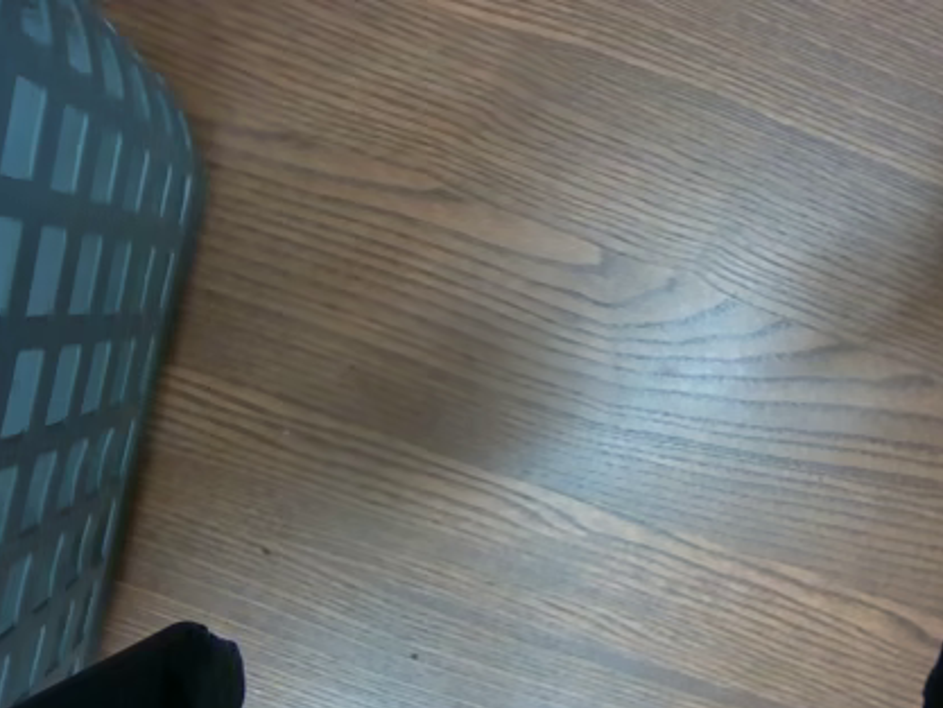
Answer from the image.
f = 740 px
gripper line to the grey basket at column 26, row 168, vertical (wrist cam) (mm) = 45 up
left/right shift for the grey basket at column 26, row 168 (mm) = 141 to the left
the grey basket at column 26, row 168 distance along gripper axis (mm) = 124
